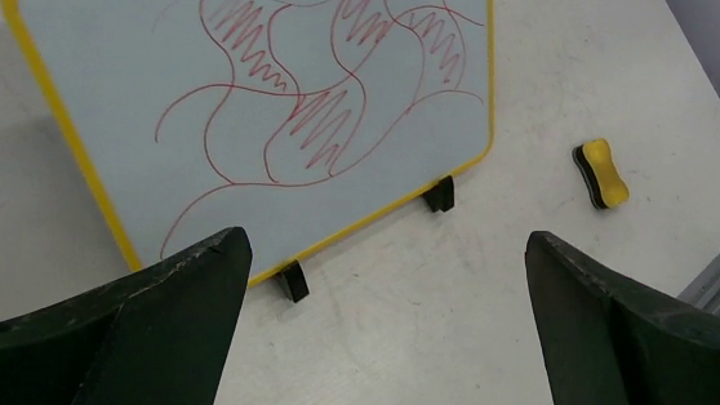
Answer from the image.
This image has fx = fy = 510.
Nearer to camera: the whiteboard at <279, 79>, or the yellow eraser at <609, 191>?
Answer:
The whiteboard
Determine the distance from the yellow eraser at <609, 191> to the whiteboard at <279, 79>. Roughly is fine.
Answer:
Roughly 37 centimetres
